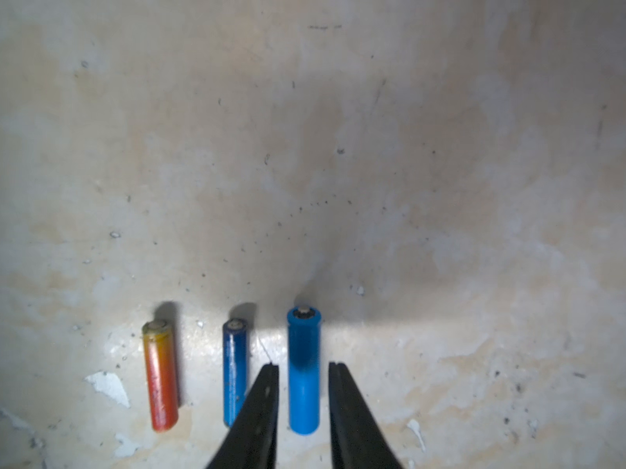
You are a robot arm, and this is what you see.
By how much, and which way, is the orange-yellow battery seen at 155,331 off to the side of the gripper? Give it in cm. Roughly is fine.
5 cm to the left
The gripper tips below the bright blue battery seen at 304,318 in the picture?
yes
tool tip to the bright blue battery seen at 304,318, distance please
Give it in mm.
21 mm
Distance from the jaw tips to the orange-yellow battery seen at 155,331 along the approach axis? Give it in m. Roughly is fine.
0.01 m
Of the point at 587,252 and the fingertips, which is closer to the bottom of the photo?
the fingertips
